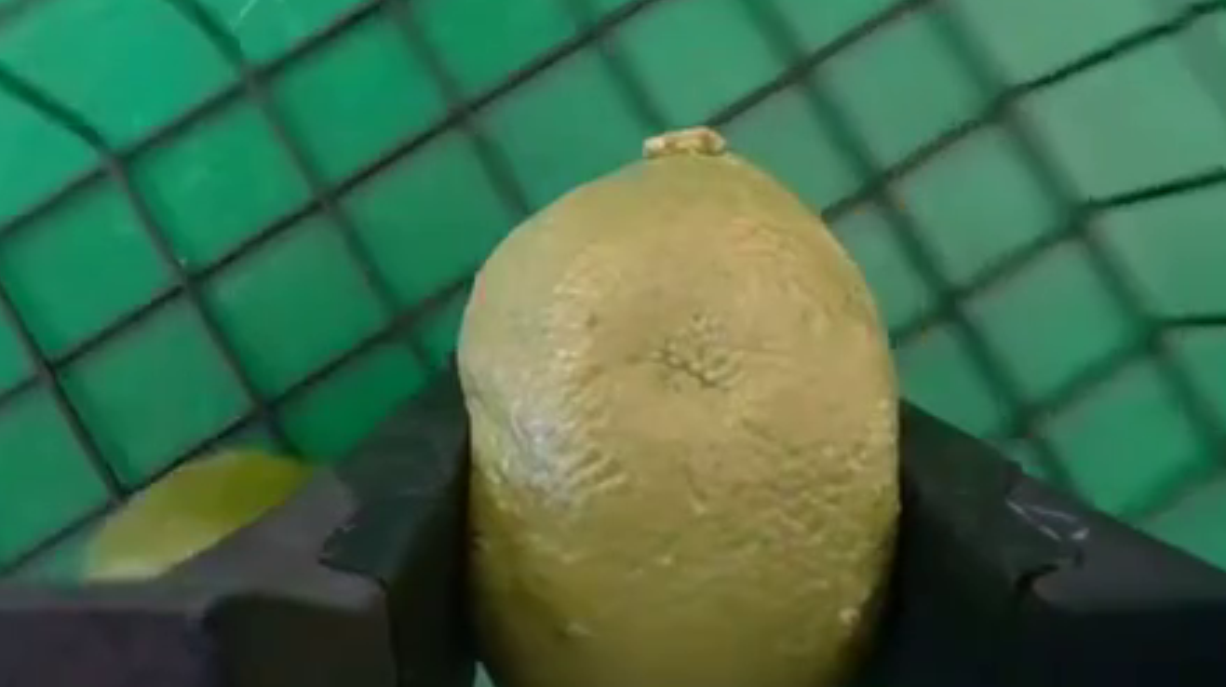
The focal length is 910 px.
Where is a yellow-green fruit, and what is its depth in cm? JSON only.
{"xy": [674, 342], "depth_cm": 7.9}
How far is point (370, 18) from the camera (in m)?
0.161
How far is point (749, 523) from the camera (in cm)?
7.6
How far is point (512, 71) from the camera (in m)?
0.161
